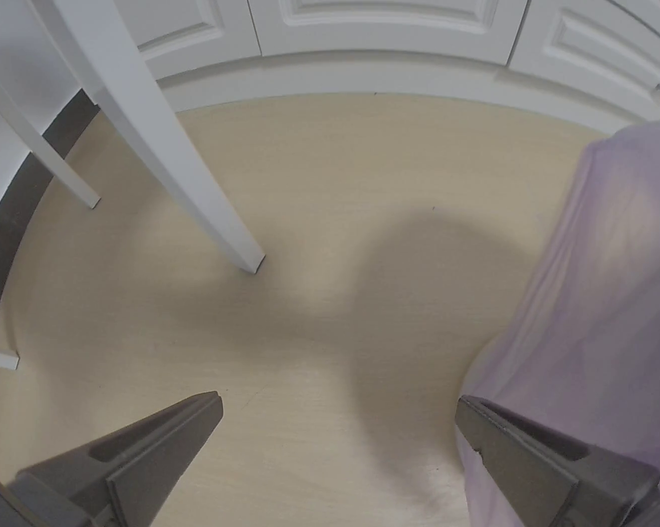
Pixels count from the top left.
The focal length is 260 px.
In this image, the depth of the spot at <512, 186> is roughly 313 millimetres.
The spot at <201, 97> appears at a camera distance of 429 millimetres.
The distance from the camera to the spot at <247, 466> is 202 millimetres.
